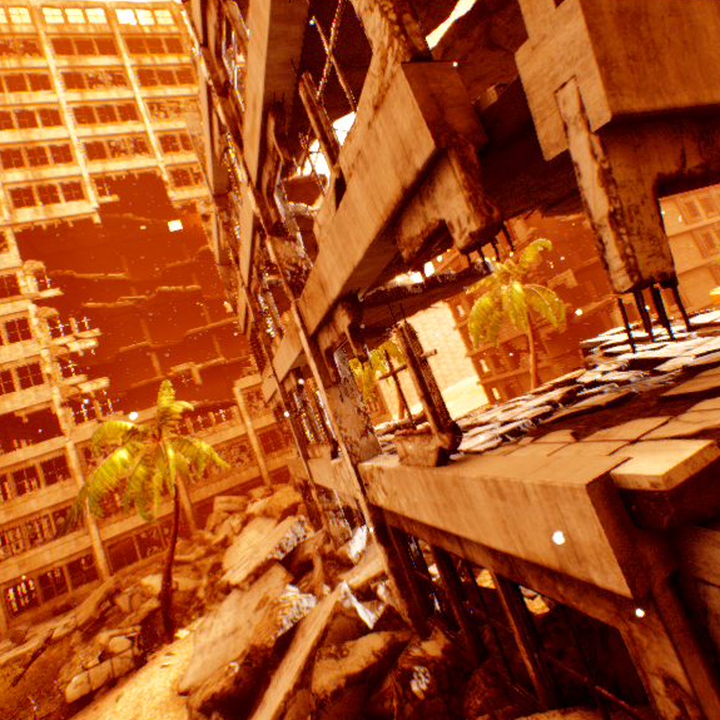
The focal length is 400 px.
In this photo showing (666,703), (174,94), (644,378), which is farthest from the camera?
(174,94)

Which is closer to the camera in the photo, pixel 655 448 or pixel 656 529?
pixel 656 529

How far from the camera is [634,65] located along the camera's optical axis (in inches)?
83.1

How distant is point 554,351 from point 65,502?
35265 millimetres

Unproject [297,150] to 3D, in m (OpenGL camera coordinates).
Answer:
(-1.11, 3.72, -7.02)

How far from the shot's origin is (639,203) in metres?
2.21

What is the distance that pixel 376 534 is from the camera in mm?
6876

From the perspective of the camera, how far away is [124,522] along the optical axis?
2476 centimetres

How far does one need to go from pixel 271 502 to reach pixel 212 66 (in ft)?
64.2

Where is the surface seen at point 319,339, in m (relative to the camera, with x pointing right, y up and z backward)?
(-0.69, 0.35, -6.93)

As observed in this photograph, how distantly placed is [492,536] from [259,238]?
24.8ft

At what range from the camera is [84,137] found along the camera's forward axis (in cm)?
2887

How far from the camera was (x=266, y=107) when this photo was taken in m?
5.62

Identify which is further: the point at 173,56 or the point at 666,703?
the point at 173,56

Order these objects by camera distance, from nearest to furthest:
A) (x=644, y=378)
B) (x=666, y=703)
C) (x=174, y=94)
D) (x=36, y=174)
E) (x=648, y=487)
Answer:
(x=648, y=487)
(x=666, y=703)
(x=644, y=378)
(x=36, y=174)
(x=174, y=94)

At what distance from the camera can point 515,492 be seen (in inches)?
119

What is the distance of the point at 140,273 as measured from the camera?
3892cm

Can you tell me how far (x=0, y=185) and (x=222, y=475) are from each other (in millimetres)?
24031

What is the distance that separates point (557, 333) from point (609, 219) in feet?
112

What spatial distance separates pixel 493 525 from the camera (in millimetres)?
3446

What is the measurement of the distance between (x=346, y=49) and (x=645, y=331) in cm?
539

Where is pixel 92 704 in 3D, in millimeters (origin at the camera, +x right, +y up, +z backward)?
(-7319, -9405, -11453)

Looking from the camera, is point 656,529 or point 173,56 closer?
point 656,529
